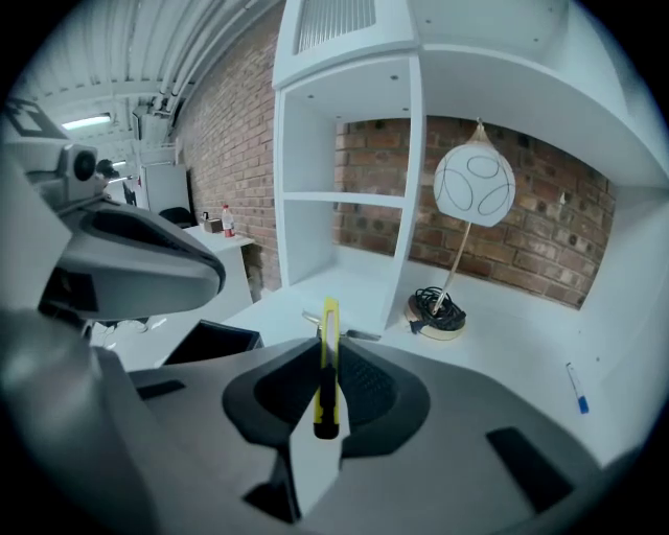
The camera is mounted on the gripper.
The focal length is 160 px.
At what distance from the camera does the black box at (209, 340) appear?
A: 0.8 inches
B: 1.6 inches
C: 3.1 inches
D: 6.1 inches
D
The spot at (278, 351) — depth?
A: 3.2 inches
B: 6.1 inches
A
Depth-wise, the spot at (470, 252) or the spot at (197, 190): which comes first?
A: the spot at (197, 190)
B: the spot at (470, 252)
B
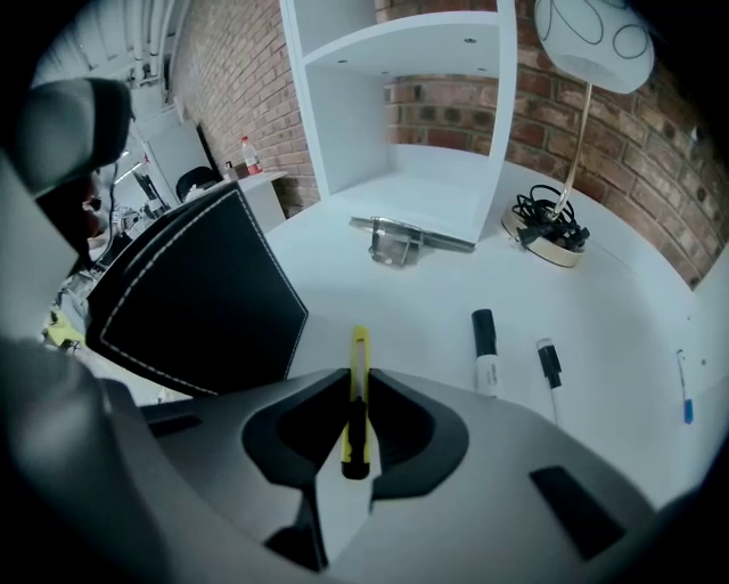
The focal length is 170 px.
At what distance from the camera does the spot at (507, 278) appear?
A: 6.2 inches
B: 9.7 inches
C: 15.2 inches
D: 23.9 inches
A
The spot at (406, 260) — depth?
A: 10.9 inches
B: 7.4 inches
B
Depth-wise, the spot at (499, 277) or the spot at (292, 295): which comes first?
A: the spot at (292, 295)
B: the spot at (499, 277)
A
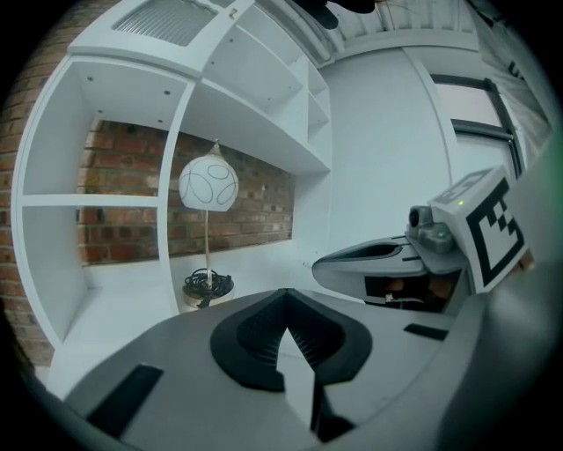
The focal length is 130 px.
At what distance from the camera does the spot at (372, 122) appear?
A: 114.3 inches
B: 37.0 inches
C: 65.0 inches
D: 21.1 inches
D
The lamp at (208, 184) — depth?
A: 14.6 inches
B: 8.8 inches
B
Depth-wise, the spot at (335, 118) or the spot at (310, 146): which comes first?
A: the spot at (335, 118)
B: the spot at (310, 146)
B
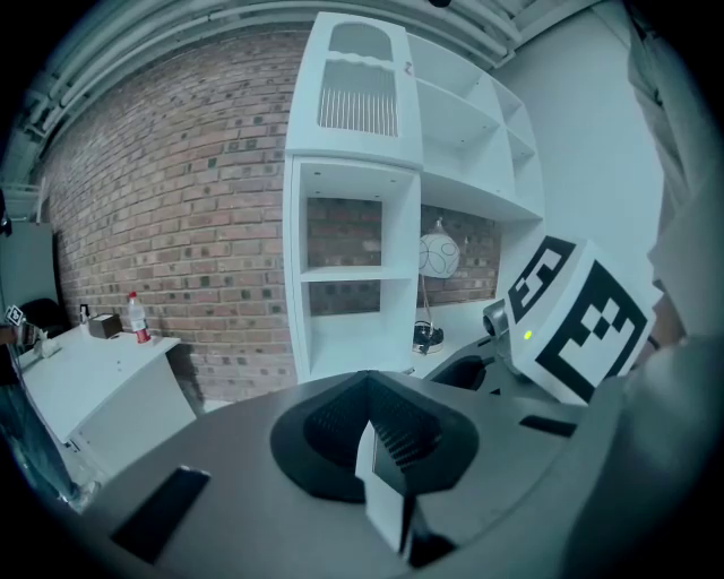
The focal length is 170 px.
At what distance from the camera does the spot at (462, 261) appear?
A: 31.2 inches
B: 16.9 inches
A
The spot at (378, 322) — depth?
A: 2.5 inches
B: 11.6 inches
C: 5.4 inches
D: 25.1 inches
D
Depth-wise, the spot at (275, 399) or the spot at (226, 232): which comes first?
A: the spot at (226, 232)
B: the spot at (275, 399)
B
